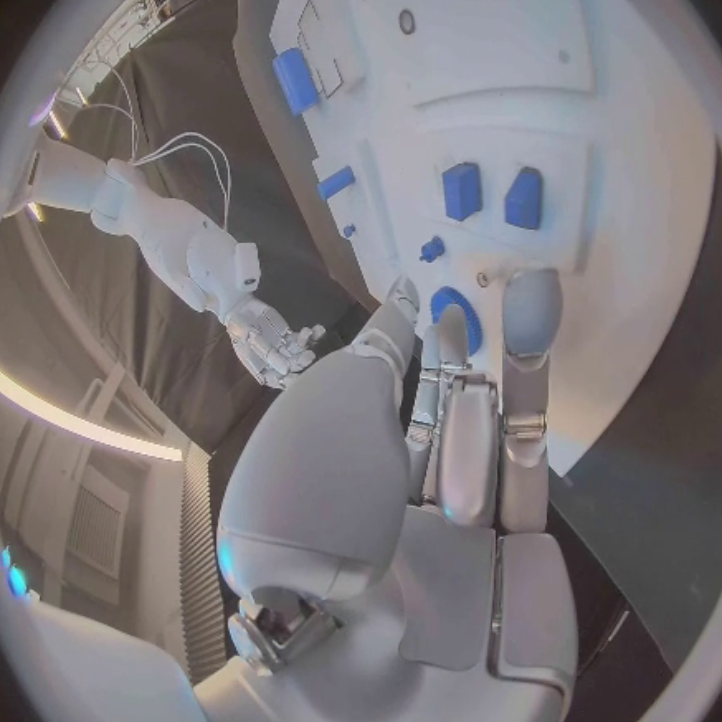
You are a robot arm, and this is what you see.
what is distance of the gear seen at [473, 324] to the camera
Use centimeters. 17.1
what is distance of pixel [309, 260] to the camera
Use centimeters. 115.8
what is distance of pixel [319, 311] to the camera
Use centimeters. 124.8
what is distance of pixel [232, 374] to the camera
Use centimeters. 120.6
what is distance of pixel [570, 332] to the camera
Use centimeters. 9.2
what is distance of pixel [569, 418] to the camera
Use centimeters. 11.3
